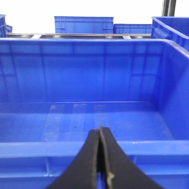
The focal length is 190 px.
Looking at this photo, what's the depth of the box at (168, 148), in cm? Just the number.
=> 15
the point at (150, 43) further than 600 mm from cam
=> Nope.
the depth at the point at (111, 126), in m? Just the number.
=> 0.40
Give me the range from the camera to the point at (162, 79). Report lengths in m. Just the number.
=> 0.42
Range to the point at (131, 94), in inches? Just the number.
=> 18
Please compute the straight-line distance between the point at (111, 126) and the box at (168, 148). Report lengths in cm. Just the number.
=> 25
